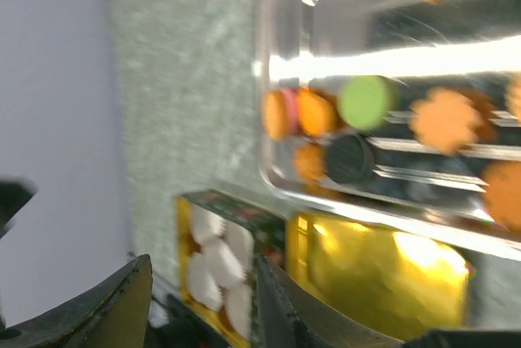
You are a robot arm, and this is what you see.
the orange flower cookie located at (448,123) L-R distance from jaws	right by 162 millimetres
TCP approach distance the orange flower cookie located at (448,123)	134 millimetres
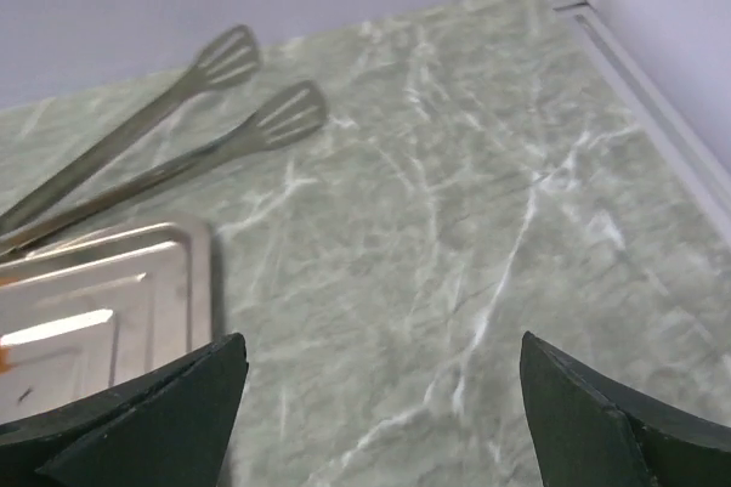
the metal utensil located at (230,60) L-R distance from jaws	left by 155 millimetres
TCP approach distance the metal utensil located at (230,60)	370 millimetres
